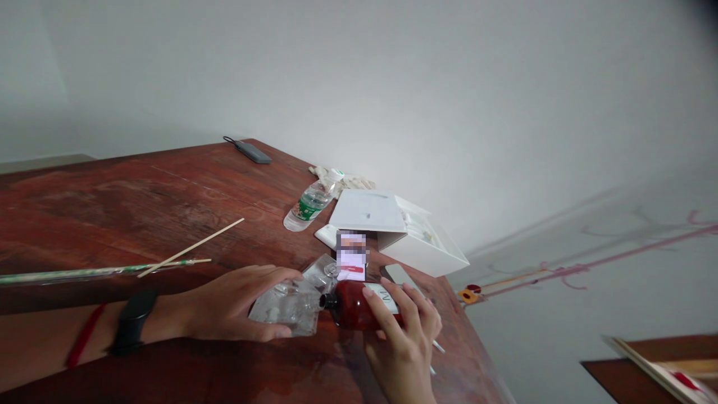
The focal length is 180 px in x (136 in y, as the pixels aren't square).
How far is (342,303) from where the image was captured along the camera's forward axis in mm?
223

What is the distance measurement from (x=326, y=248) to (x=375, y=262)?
0.15 meters

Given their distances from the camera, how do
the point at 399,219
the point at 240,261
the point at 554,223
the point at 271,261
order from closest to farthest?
the point at 240,261 → the point at 271,261 → the point at 399,219 → the point at 554,223

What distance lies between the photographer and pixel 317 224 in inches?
19.27

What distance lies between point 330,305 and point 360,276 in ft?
0.56

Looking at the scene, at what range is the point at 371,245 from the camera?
540 millimetres

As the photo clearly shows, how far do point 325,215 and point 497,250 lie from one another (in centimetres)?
147.0

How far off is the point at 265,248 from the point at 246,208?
0.15 metres

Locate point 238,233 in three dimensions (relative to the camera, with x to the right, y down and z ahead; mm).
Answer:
(-244, 86, 324)

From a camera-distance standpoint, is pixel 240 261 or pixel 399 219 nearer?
pixel 240 261

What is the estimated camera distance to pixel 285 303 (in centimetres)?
23.1

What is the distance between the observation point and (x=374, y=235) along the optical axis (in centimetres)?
60.1

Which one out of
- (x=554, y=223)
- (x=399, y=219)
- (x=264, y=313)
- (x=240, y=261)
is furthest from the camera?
(x=554, y=223)

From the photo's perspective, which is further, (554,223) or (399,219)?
(554,223)

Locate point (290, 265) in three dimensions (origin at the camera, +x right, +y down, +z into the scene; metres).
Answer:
(-0.136, 0.169, 0.332)

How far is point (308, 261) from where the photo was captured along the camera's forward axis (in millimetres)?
362

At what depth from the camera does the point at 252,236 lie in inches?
13.32

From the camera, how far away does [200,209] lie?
31.9 centimetres

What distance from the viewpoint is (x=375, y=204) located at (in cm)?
61.2

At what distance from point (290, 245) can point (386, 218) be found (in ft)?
0.94

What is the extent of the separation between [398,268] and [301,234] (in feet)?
0.91

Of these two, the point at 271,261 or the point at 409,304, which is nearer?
the point at 409,304

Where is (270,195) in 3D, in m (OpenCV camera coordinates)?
(-0.264, -0.025, 0.486)
